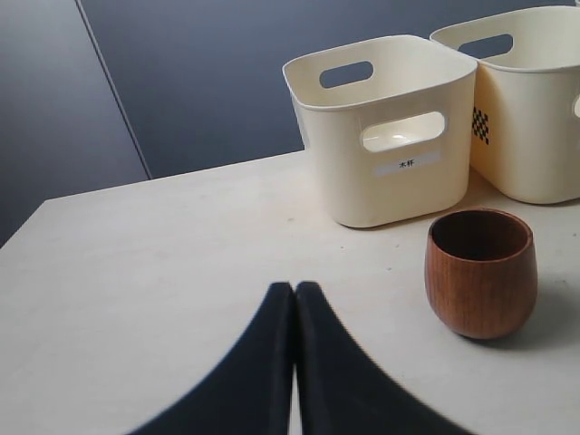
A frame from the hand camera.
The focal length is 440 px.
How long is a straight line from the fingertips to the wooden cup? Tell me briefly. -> Estimated at 0.226 m.
